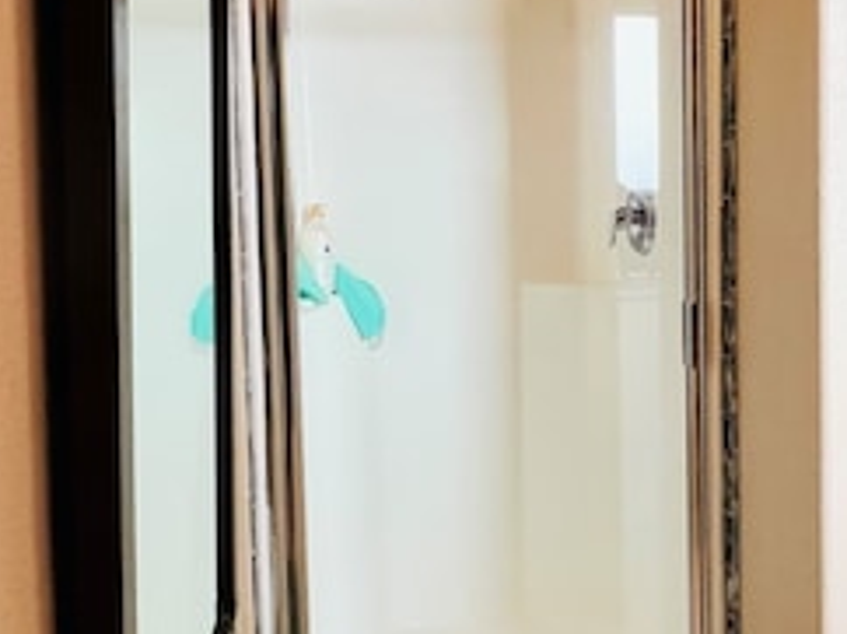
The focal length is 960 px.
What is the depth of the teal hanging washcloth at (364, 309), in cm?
249.8
